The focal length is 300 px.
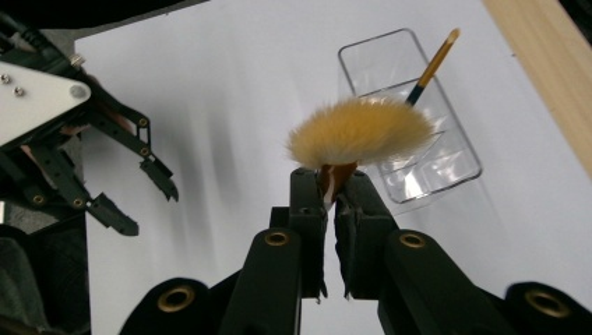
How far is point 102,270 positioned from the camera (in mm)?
309

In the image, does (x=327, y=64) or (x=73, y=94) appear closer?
(x=73, y=94)

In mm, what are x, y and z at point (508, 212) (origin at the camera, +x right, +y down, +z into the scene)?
(203, 42, 285)

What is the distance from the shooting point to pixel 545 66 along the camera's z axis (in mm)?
350

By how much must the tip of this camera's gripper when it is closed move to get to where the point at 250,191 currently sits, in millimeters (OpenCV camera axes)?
(-55, 16, 203)

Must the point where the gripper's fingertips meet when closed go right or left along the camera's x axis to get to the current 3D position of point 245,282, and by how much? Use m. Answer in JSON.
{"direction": "left", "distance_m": 0.019}

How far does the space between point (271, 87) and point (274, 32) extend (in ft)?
0.251

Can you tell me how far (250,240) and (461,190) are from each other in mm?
213

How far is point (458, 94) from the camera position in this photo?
1.067 ft

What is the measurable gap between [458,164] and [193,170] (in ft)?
0.835

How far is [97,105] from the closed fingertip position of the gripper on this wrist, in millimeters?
192

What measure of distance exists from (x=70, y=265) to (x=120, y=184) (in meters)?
0.150

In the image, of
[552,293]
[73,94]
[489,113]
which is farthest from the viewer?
[489,113]

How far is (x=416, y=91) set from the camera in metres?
0.230

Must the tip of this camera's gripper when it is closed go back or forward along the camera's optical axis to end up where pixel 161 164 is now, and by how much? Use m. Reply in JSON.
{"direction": "forward", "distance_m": 0.131}

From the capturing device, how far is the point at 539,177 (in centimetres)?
29.2

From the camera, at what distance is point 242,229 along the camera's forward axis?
0.305 meters

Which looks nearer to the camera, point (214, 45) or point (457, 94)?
point (457, 94)

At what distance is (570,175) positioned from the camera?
0.291 meters

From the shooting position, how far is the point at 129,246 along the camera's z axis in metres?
0.313

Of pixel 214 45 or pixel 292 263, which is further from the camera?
pixel 214 45

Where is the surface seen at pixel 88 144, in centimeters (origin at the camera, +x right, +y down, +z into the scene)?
(-24.1, -2.8, 35.2)

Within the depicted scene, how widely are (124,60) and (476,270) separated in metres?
0.457

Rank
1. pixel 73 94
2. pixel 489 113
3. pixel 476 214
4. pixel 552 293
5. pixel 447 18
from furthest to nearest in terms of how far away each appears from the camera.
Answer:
pixel 447 18
pixel 489 113
pixel 476 214
pixel 73 94
pixel 552 293

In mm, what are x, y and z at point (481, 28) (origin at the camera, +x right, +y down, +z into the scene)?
(214, -161, 345)

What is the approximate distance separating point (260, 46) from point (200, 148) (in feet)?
0.472

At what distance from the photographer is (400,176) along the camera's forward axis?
303 mm
